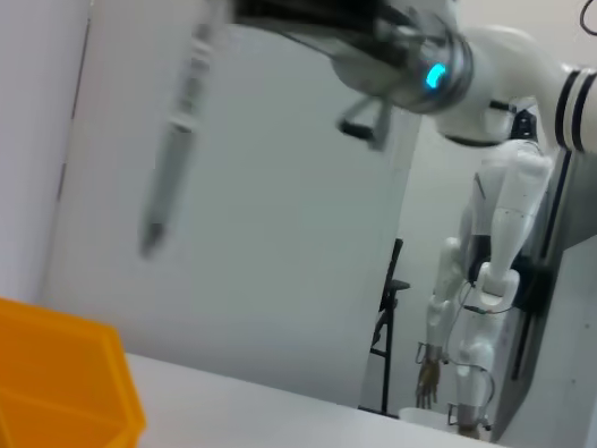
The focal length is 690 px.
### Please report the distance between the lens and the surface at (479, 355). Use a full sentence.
Looking through the camera, the surface at (479, 355) is about 71.4in away.

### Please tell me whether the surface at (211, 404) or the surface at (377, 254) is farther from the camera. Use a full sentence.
Of the two, the surface at (211, 404) and the surface at (377, 254), the farther is the surface at (377, 254).

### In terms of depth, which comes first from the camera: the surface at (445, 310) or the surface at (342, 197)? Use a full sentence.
Between the surface at (445, 310) and the surface at (342, 197), the one more in the foreground is the surface at (342, 197).

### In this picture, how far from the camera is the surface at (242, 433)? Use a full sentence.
The surface at (242, 433) is at a depth of 25.1in.

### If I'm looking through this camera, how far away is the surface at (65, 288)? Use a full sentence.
The camera is separated from the surface at (65, 288) by 33.0in.

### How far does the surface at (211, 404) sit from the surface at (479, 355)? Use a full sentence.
The estimated distance from the surface at (211, 404) to the surface at (479, 355) is 49.7in.

